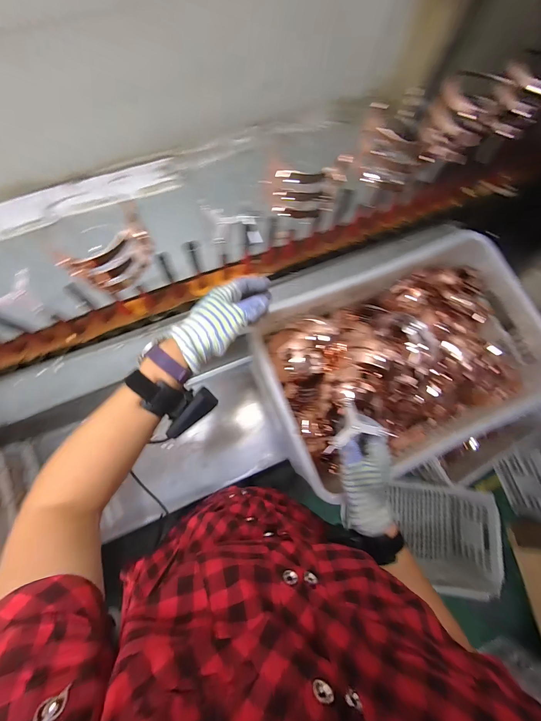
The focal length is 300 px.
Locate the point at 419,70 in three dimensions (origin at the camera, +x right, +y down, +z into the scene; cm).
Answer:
(33.7, -65.9, 67.4)

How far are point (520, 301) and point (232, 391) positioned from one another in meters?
0.817

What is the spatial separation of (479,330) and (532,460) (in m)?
0.941

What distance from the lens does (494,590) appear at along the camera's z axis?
1.098 meters

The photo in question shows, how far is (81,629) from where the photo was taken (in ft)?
0.649

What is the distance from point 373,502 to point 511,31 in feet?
3.033

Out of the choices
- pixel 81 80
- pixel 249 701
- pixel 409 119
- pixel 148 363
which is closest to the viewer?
pixel 249 701

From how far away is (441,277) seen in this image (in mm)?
614

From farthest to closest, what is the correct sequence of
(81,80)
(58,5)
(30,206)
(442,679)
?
(30,206) > (81,80) > (58,5) > (442,679)

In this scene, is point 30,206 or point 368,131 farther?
point 30,206

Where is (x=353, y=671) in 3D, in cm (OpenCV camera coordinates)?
(5.5, 20.4, 19.5)

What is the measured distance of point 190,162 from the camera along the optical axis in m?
0.735

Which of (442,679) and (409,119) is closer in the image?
(442,679)

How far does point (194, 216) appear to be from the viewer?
73.6 cm

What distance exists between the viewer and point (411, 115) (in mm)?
477

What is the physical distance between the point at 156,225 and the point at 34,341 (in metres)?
0.372

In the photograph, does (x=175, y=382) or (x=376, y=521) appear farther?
(x=376, y=521)

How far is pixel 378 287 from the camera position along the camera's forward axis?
2.014 feet

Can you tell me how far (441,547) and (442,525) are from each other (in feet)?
0.299

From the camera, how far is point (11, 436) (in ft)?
2.275

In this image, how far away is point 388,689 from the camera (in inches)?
7.51

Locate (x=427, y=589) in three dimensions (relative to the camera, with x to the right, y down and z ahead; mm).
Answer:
(206, 300, 390)

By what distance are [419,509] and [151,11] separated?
185.5 cm
